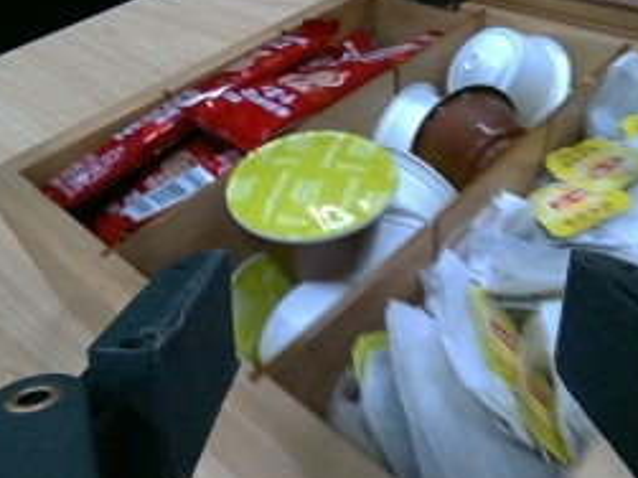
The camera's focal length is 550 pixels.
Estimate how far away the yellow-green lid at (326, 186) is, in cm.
17.0
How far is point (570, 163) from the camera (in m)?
0.21
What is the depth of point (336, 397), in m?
0.14
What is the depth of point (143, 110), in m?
0.23
